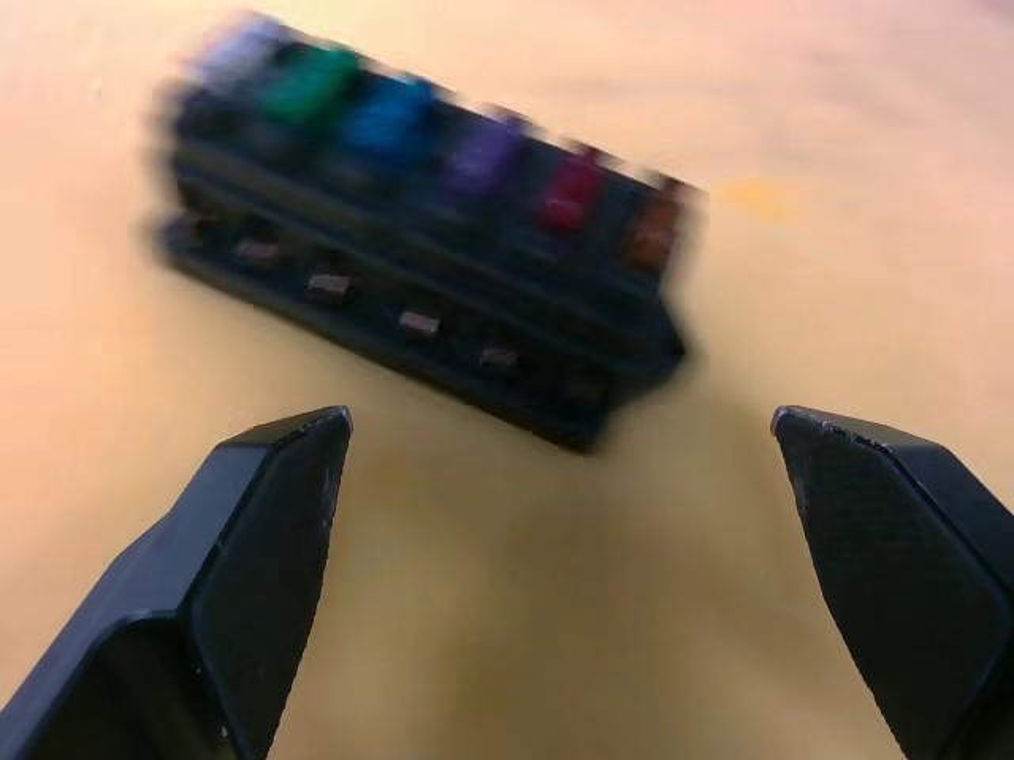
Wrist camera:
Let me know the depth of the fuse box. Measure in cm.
approx. 12.3 cm
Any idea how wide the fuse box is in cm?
approx. 5.3 cm
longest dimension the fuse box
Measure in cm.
approx. 10.4 cm
